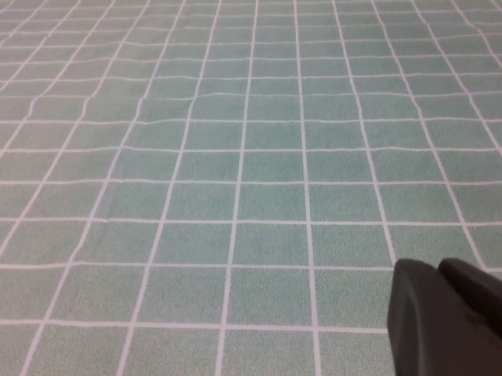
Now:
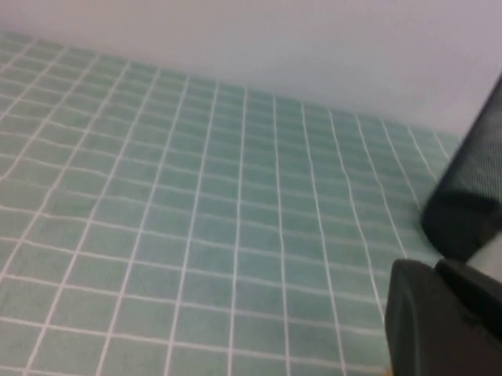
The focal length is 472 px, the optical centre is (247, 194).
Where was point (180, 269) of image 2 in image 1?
[301, 148]
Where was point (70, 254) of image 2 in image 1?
[176, 153]
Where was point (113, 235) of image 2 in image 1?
[217, 129]
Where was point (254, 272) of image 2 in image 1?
[392, 137]
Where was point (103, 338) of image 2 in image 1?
[231, 224]
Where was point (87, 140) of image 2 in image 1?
[169, 51]
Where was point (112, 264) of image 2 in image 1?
[223, 155]
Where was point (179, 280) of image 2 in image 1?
[303, 158]
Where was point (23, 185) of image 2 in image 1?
[112, 100]
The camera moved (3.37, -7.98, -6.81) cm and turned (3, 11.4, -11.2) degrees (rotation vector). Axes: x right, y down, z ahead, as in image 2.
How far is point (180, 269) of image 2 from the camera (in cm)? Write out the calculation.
Match in image 1: (301, 148)
Lens distortion: small
Without the rotation = (301, 148) rotated by (-3, -11.4, 11.2) degrees = (213, 175)
Parallax in y = 175 − 269 = -94 px
Pixels from centre = 175 − 194 = -19 px
Depth = (focal length × move down − pixels from centre × move ahead) ÷ parallax = (472 × (-7.98) − (-19) × (-6.81)) ÷ (-94) = (-3766.56 − 129.39) ÷ (-94) = -3895.95 ÷ (-94) = 41.4 cm
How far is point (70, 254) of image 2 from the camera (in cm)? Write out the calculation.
Match in image 1: (176, 153)
Lens distortion: small
Without the rotation = (176, 153) rotated by (-3, -11.4, 11.2) degrees = (84, 153)
Parallax in y = 153 − 254 = -101 px
Pixels from centre = 153 − 194 = -41 px
Depth = (focal length × move down − pixels from centre × move ahead) ÷ parallax = (472 × (-7.98) − (-41) × (-6.81)) ÷ (-101) = (-3766.56 − 279.21) ÷ (-101) = -4045.77 ÷ (-101) = 40.1 cm
